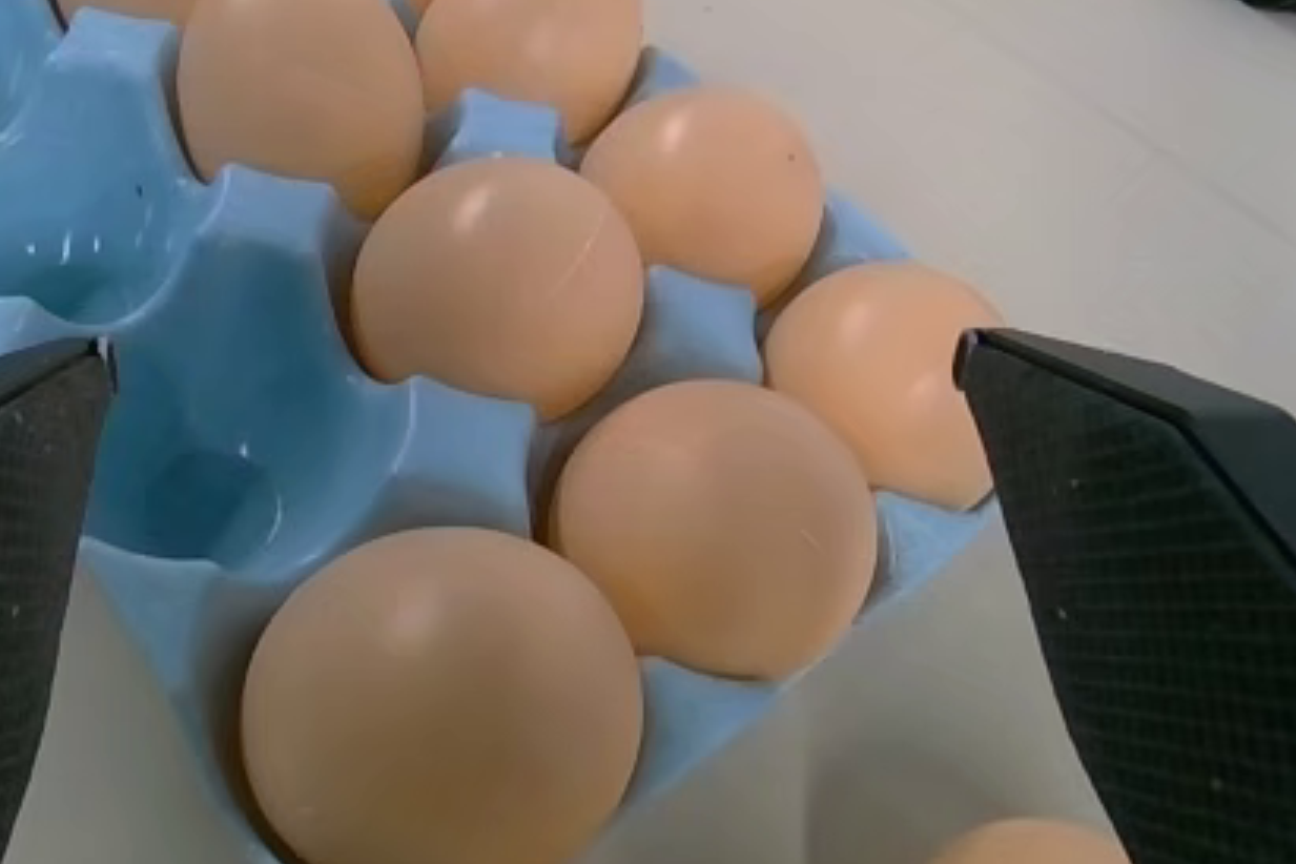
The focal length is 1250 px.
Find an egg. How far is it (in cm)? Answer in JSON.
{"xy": [446, 711], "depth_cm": 12.7}
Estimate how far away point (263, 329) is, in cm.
18.2
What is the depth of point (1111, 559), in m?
0.08
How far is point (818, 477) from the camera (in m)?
0.16
